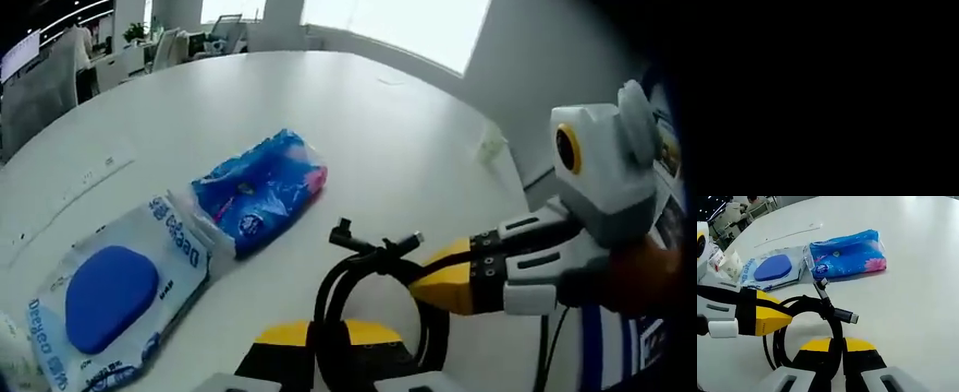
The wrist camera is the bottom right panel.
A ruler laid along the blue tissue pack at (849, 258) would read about 13.1 centimetres.
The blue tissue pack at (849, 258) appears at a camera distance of 22.6 centimetres.
